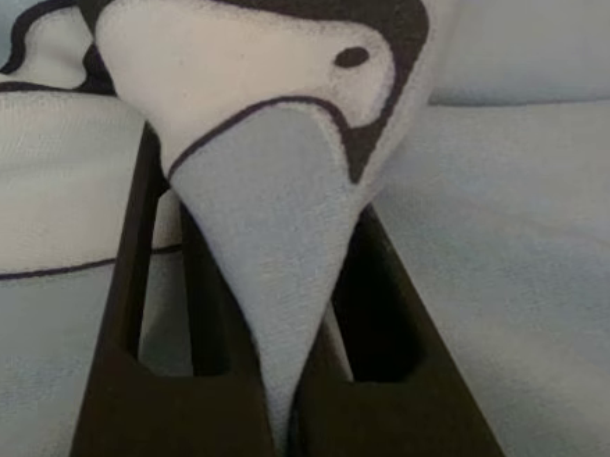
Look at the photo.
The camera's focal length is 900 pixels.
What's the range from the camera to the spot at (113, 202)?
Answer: approximately 5.2 inches
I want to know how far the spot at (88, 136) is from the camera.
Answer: approximately 5.3 inches
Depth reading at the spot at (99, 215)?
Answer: approximately 5.1 inches
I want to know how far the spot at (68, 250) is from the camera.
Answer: approximately 5.0 inches
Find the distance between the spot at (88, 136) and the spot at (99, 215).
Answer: approximately 0.5 inches
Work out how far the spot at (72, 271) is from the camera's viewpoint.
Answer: approximately 5.0 inches
